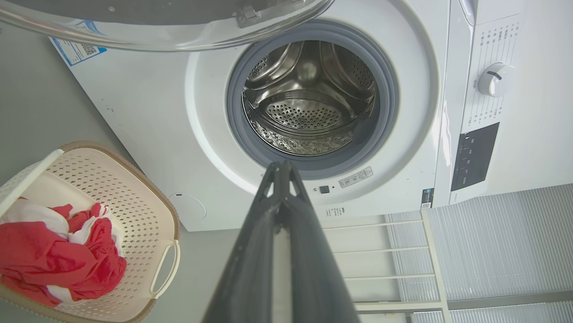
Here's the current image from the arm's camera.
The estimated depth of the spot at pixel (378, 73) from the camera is 39.4 centimetres.
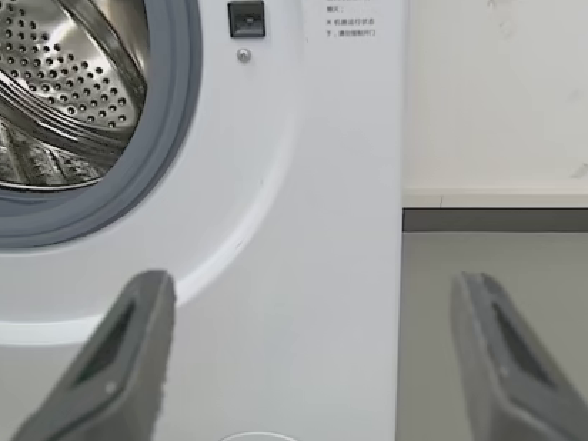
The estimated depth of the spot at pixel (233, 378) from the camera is 56.4 centimetres.
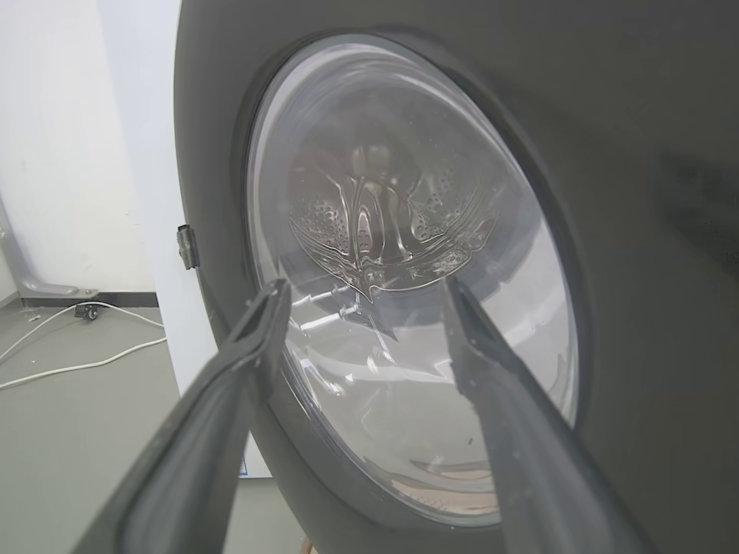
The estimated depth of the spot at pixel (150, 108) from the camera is 36.2 centimetres.
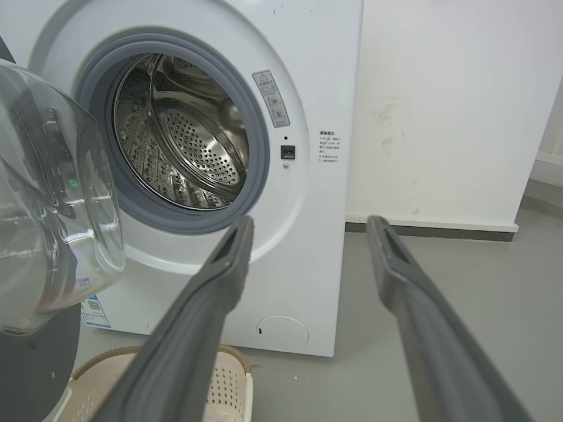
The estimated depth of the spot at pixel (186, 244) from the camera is 57.7 centimetres.
